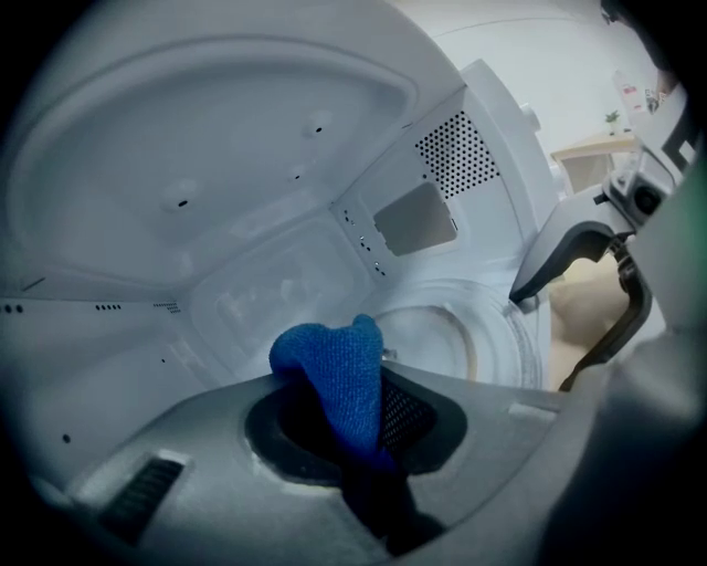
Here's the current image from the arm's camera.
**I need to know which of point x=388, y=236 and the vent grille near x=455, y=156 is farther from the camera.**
Point x=388, y=236 is more distant.

